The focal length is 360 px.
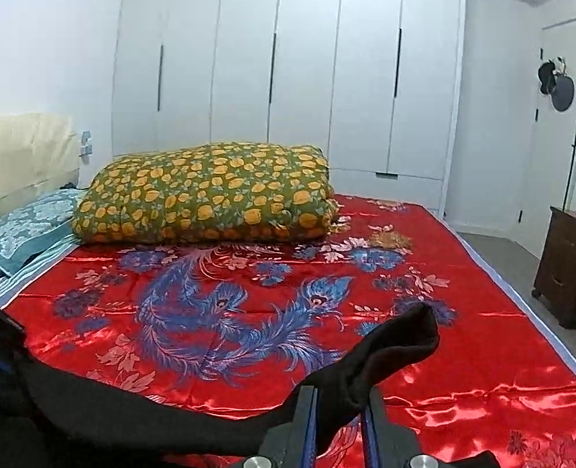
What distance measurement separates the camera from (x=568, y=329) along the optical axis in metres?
1.335

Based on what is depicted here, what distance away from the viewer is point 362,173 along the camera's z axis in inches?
91.04

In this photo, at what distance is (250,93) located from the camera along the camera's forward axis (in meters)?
2.224

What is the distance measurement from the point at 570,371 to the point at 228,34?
2.491 metres

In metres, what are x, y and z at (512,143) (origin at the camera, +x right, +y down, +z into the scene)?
(1.864, -0.872, 2.551)

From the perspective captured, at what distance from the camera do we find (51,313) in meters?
0.668

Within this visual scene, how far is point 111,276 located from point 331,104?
1.803 m

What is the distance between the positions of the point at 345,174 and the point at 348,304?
1746mm

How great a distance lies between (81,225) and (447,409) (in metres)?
1.193

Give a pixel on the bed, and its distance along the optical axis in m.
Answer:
[535, 371], 0.449 m

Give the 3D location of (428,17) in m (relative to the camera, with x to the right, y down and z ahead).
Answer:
(0.859, -1.531, 1.953)

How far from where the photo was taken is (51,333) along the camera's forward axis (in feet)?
1.951

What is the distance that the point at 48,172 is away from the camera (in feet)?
4.795

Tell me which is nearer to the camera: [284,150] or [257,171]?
[257,171]

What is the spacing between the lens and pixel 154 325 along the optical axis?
2.048 feet

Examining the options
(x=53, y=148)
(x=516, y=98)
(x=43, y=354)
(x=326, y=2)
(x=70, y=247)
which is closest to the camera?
(x=43, y=354)

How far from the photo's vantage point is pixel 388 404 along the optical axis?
42.0 cm

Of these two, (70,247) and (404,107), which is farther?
(404,107)

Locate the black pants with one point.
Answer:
[113,417]
